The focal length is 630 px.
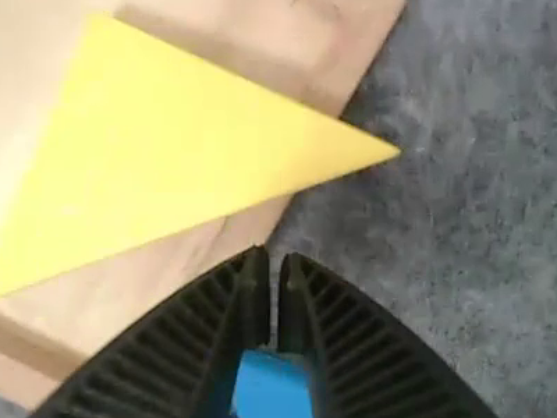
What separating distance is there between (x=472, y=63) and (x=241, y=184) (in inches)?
2.33

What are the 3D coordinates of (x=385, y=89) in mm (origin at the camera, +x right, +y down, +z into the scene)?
(24, -27, 142)

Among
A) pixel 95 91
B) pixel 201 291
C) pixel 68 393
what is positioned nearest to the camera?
pixel 68 393

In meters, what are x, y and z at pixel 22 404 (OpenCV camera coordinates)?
(-0.060, 0.046, 0.155)

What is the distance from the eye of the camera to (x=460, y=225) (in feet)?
0.492

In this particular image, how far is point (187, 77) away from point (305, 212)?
43mm

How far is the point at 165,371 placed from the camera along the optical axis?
94 millimetres

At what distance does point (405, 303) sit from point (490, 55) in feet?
0.204

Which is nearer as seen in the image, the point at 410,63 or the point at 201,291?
the point at 201,291

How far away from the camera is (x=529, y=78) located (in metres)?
0.141

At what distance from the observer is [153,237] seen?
0.467 ft

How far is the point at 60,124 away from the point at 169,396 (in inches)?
2.85

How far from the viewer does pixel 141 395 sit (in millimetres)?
90

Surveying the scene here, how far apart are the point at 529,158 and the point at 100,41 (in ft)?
0.327

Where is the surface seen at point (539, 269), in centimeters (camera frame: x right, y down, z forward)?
(6.3, 1.5, 15.2)

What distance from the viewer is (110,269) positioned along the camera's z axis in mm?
152

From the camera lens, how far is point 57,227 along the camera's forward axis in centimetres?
14.5

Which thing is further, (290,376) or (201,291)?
(290,376)

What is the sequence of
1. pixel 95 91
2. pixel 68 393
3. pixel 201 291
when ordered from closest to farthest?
pixel 68 393 → pixel 201 291 → pixel 95 91

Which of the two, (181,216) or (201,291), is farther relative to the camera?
(181,216)

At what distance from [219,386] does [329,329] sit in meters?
0.020

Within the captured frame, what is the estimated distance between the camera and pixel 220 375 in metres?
0.104

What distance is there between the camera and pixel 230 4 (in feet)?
0.448
